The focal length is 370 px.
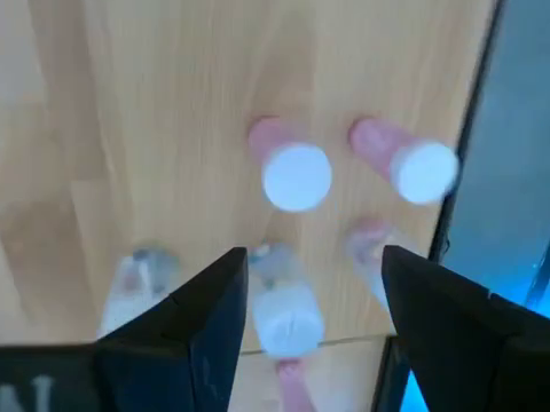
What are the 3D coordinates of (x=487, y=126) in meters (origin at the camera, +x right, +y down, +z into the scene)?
(0.133, -0.050, 0.229)

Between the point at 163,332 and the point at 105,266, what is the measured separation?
22.2 centimetres

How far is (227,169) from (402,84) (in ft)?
0.33

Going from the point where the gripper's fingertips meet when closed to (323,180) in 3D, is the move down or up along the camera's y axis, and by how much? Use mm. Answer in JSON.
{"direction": "up", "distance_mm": 28}

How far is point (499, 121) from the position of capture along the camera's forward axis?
0.23 meters

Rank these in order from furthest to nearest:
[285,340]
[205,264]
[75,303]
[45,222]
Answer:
[75,303]
[45,222]
[205,264]
[285,340]

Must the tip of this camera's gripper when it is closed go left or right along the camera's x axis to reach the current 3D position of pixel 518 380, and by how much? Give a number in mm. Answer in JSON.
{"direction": "right", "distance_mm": 24}

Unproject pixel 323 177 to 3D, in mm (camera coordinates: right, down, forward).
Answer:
(18, -11, 139)

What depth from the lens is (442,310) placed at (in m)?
0.07

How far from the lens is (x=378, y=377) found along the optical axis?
0.36m

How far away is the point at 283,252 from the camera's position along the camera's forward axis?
0.709ft

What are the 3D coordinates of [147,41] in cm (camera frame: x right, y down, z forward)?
(-5.7, -7.3, 16.4)

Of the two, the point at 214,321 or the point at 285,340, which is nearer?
the point at 214,321

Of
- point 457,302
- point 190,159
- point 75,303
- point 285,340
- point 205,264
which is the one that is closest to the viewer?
point 457,302

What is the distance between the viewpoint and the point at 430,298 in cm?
7.9

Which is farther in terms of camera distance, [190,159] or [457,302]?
[190,159]

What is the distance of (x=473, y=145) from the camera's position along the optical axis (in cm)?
23.0

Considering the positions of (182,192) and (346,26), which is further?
(182,192)

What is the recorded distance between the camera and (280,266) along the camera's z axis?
8.01 inches

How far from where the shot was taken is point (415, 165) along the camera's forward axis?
0.468ft

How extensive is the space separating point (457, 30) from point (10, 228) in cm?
28.4

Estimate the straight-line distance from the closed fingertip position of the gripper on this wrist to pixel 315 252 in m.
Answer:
0.12

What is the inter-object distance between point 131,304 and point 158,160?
2.78 inches

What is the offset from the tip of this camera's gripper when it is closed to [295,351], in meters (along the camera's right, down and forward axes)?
(-0.003, 0.050, 0.063)

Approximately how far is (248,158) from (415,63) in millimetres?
99

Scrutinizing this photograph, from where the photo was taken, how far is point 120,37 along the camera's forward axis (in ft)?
0.53
